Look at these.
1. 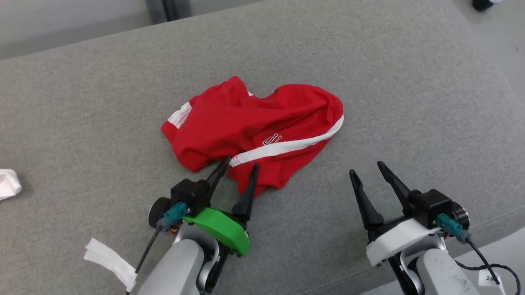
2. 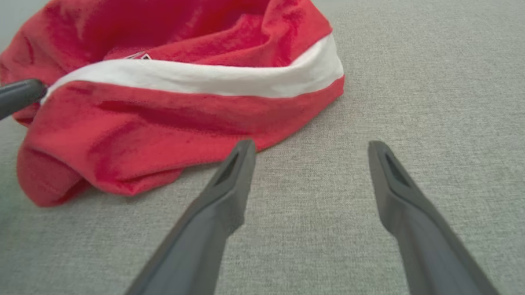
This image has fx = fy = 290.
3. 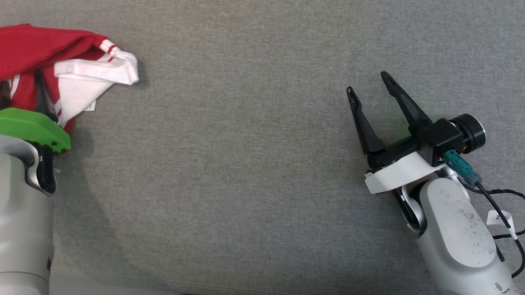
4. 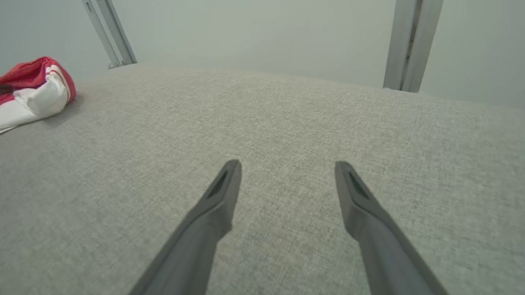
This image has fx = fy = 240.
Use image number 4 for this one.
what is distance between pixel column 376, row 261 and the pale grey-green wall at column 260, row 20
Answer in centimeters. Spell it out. Sixty-three centimetres.
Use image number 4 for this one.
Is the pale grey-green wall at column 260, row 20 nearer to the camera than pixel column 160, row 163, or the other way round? Pixel column 160, row 163.
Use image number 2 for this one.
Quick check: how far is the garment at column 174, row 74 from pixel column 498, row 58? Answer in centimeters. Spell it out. Twenty-five centimetres.
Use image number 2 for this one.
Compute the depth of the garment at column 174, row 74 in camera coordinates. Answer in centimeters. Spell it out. Sixteen centimetres.
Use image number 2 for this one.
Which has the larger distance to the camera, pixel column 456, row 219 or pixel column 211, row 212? Pixel column 456, row 219.
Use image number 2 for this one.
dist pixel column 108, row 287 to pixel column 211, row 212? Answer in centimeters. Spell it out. Eleven centimetres.
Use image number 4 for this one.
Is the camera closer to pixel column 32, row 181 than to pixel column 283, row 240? No.
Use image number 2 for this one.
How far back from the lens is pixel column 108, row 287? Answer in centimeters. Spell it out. Sixteen centimetres.
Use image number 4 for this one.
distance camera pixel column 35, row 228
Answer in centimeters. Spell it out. Fifteen centimetres.
